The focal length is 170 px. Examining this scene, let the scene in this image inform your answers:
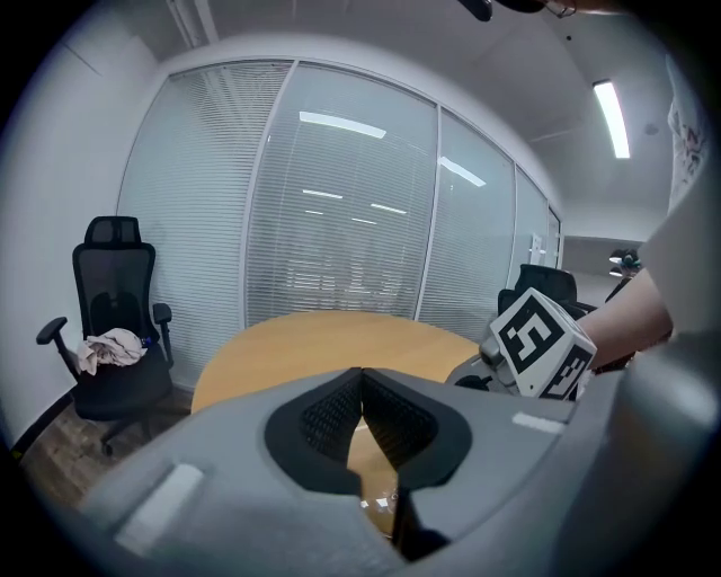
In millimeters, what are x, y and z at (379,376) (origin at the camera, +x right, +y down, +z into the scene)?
(11, 55, 94)

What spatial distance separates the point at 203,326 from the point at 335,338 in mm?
905

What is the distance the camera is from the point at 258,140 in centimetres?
71.4

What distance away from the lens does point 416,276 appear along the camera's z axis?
1128 mm

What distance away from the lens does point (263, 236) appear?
843 millimetres

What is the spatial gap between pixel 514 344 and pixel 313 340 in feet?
1.82

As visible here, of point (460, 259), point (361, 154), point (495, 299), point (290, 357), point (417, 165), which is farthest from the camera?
point (495, 299)

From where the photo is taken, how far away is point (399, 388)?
0.08 metres

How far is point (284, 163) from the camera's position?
794mm

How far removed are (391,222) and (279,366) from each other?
0.96m

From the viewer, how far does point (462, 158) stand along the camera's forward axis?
107.1cm

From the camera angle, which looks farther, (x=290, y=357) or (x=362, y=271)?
(x=362, y=271)

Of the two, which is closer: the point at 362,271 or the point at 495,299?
the point at 362,271

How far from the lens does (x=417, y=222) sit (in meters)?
1.06

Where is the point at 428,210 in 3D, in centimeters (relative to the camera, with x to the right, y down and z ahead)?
(47.3, -52.3, 106.7)

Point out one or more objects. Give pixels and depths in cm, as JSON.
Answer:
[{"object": "round wooden table", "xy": [328, 337], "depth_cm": 60.8}]

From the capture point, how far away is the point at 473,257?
1245 millimetres

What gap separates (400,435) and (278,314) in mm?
1007
